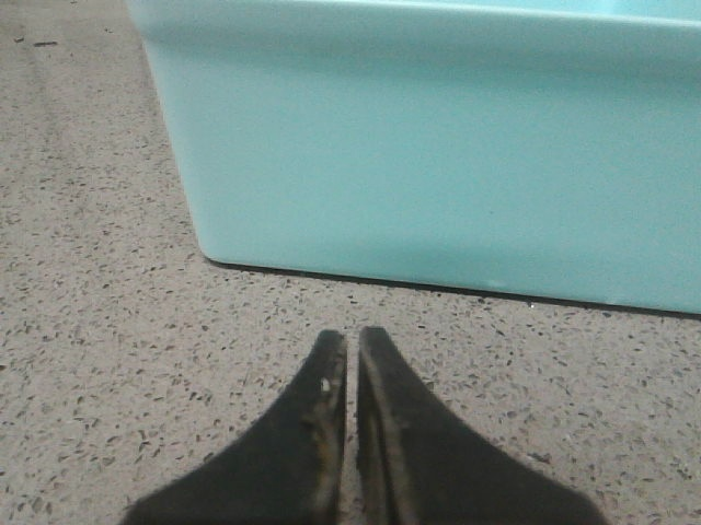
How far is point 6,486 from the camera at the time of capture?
0.141m

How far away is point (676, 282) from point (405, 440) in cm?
16.2

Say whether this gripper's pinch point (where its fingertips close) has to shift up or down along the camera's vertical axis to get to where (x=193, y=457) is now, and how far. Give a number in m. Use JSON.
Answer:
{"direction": "down", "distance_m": 0.027}

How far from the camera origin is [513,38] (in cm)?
14.5

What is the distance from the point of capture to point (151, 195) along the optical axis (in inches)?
10.20

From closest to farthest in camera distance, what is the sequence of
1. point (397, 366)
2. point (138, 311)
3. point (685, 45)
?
point (397, 366) → point (685, 45) → point (138, 311)

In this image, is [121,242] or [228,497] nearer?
[228,497]

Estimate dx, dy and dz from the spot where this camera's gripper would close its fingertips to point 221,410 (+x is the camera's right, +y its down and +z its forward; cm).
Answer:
(-3.8, 1.8, 4.7)

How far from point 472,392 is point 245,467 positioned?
12.3 centimetres

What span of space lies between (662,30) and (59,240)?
226 mm

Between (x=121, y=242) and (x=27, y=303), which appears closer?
(x=27, y=303)

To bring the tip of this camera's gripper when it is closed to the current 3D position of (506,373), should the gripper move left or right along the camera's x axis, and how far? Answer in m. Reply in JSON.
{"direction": "right", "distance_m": 0.051}

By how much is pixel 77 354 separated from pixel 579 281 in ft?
0.572

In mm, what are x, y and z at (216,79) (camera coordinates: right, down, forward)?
(-41, -49, 163)

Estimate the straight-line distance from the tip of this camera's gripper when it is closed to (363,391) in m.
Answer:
0.014

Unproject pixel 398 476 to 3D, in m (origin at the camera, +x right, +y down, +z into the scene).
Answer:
(0.005, 0.026, 0.060)

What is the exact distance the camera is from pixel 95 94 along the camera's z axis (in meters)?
0.361

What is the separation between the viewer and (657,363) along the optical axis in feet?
0.604

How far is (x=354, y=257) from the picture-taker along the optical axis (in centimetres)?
20.2

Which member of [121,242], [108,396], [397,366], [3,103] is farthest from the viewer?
[3,103]

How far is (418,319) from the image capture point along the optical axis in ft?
0.644

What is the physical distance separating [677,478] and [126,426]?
0.512 feet

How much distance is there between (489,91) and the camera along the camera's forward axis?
15.5 centimetres

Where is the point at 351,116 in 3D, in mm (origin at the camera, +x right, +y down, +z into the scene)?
(0, -38, 165)

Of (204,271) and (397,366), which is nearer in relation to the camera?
(397,366)

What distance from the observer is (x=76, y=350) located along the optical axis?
0.180 metres
